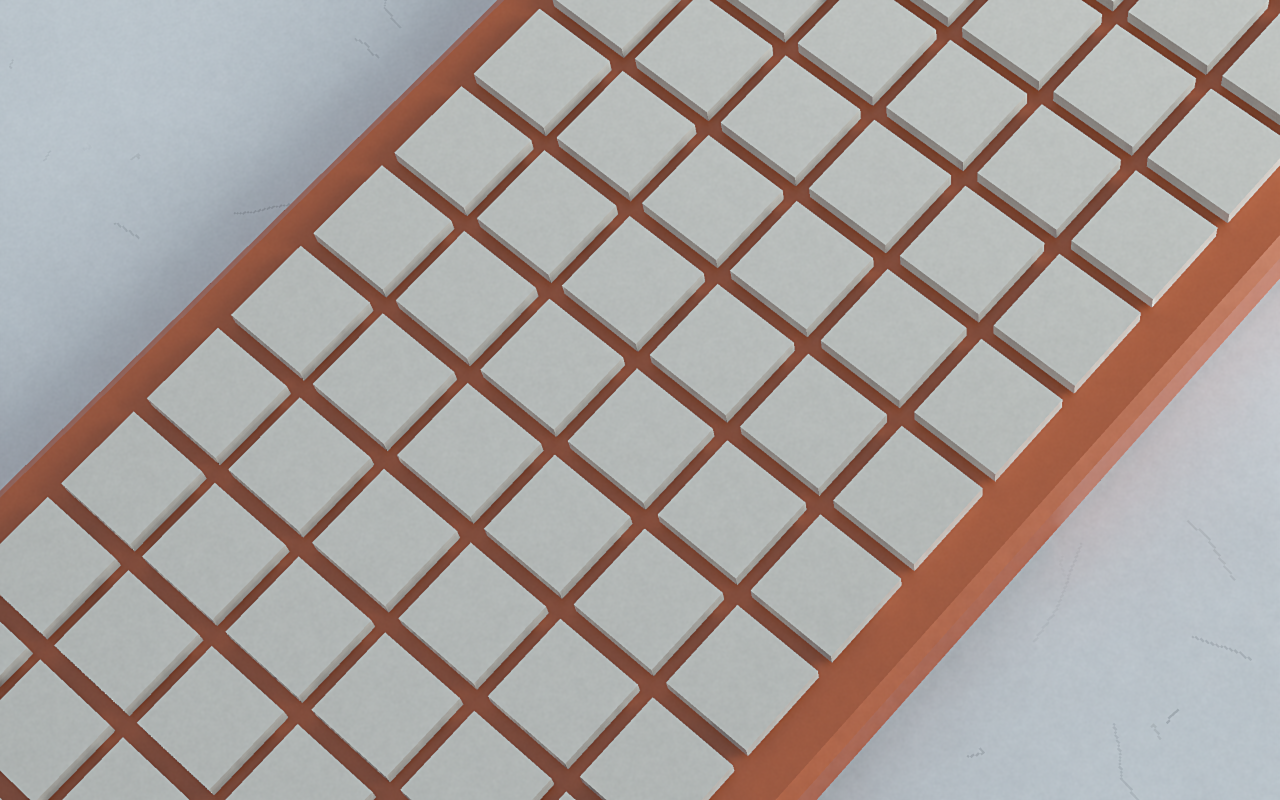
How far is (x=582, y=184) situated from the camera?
44.5 centimetres

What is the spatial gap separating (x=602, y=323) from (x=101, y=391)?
3.23 inches

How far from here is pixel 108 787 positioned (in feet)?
1.354

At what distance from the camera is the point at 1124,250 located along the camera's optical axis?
0.429 m

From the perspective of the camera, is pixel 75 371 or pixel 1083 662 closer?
pixel 1083 662

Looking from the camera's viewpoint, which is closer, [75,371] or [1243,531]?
[1243,531]

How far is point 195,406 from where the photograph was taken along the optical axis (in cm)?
43.6

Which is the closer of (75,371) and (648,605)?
(648,605)

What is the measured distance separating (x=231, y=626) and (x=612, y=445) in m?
0.065

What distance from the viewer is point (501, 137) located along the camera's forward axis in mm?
450

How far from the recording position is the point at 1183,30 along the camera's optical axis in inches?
17.47

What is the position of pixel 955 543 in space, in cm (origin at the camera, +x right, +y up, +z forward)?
(4.8, -2.2, 41.7)

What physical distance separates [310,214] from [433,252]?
0.022m

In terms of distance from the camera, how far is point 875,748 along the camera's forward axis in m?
0.420

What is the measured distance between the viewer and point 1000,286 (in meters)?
0.429

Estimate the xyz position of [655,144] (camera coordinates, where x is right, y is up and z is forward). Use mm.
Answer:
(3, 41, 446)

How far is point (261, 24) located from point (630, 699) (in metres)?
0.147

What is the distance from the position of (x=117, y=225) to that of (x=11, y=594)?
0.075 m

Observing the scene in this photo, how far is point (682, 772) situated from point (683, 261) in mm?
84

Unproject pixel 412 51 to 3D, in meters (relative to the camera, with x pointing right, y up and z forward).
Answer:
(-0.040, 0.061, 0.478)

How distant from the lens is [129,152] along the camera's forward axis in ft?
1.563
